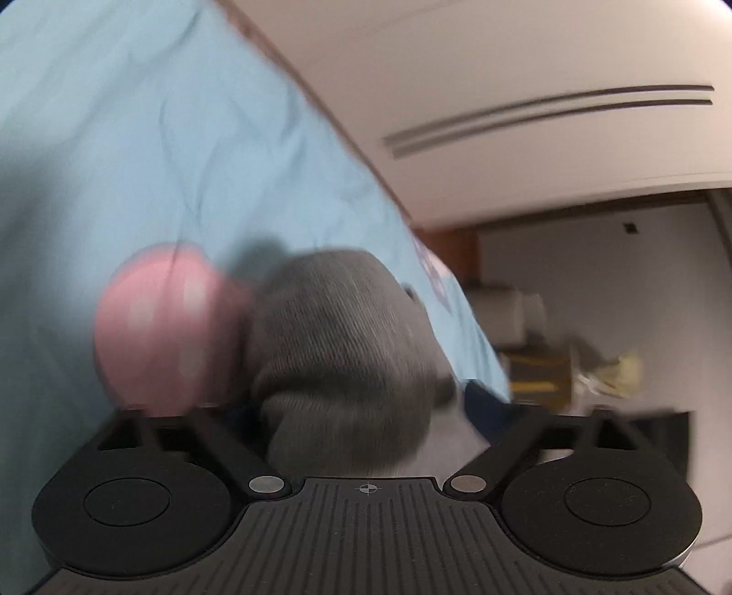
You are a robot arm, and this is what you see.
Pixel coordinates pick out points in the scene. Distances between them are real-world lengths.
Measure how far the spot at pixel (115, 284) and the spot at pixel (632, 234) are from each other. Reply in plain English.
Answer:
The segment joining the spot at pixel (115, 284) and the spot at pixel (632, 234) has a length of 113.5 in.
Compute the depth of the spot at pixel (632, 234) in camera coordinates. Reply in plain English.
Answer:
In camera coordinates, the spot at pixel (632, 234) has a depth of 78.7 in.
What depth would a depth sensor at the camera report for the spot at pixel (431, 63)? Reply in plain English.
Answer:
The depth of the spot at pixel (431, 63) is 34.6 in.
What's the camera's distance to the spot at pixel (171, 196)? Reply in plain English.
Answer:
In camera coordinates, the spot at pixel (171, 196) has a depth of 5.8 in.
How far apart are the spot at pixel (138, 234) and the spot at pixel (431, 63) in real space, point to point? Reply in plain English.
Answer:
The spot at pixel (138, 234) and the spot at pixel (431, 63) are 42.5 in apart.
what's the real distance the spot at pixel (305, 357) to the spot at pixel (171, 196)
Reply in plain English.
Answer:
In the real scene, the spot at pixel (305, 357) and the spot at pixel (171, 196) are separated by 4.3 in, point to point.
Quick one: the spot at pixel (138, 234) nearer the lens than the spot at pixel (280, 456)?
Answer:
No
